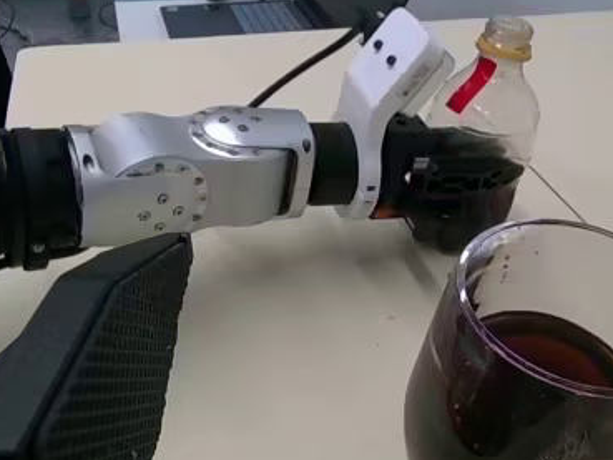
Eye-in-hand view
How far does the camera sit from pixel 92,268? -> 86 millimetres.
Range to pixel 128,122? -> 303 millimetres.
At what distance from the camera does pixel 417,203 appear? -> 370 millimetres.
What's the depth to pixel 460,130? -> 374 millimetres.
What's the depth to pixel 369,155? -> 347 millimetres.
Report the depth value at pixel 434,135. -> 359 millimetres.
